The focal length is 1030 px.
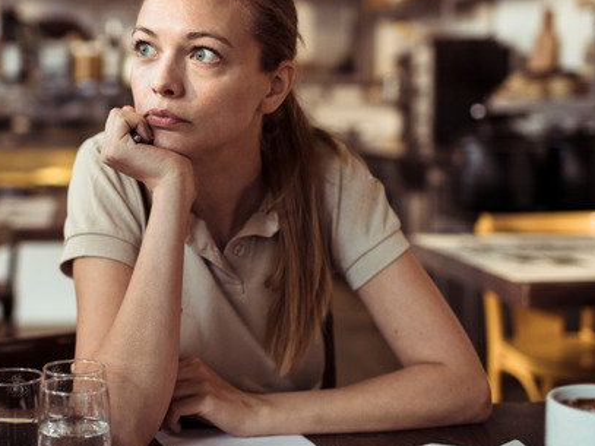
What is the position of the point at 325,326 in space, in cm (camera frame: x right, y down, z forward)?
(5, 19, 188)

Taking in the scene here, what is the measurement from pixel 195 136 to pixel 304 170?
29cm

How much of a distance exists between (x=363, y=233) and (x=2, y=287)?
2799 millimetres

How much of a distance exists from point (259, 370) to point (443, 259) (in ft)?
4.75

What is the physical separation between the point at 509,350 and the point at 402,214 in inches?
119

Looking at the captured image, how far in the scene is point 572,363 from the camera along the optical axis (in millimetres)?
3011

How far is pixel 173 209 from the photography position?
143cm

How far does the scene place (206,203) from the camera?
5.56 ft

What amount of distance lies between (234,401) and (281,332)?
0.31 meters

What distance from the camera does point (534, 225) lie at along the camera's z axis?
12.5 feet

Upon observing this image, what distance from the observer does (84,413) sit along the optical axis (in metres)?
1.06

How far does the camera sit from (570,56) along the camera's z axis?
5.37 meters

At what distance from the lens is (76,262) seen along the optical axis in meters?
1.53

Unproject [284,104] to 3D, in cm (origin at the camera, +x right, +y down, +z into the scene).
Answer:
(-2, -20, 179)

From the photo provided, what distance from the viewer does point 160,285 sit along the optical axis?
1.39 m

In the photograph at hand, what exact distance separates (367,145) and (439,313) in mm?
5845

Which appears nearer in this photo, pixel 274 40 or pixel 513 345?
pixel 274 40

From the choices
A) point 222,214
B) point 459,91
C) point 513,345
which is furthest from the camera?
point 459,91

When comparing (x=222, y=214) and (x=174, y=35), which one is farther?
(x=222, y=214)

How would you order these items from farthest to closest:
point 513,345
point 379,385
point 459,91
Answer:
point 459,91
point 513,345
point 379,385

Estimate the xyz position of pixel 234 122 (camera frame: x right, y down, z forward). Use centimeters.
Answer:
(-9, -15, 151)

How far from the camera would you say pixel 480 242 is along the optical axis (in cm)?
330

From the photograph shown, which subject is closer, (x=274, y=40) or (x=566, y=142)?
(x=274, y=40)
